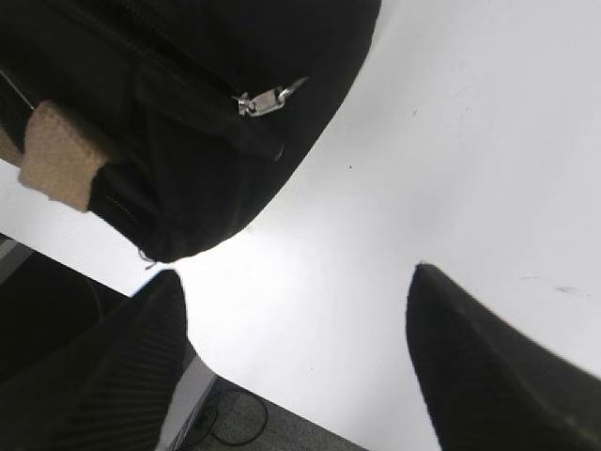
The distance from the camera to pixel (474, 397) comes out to 82 mm.
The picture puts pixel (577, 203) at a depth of 330 mm.
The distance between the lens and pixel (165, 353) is 104 mm.
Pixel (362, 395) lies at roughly 361 mm from the camera.
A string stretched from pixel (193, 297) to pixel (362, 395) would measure 152 mm.
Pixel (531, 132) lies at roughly 323 mm from the camera.
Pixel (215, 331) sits 359 mm from the camera.
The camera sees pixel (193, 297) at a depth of 356 mm.
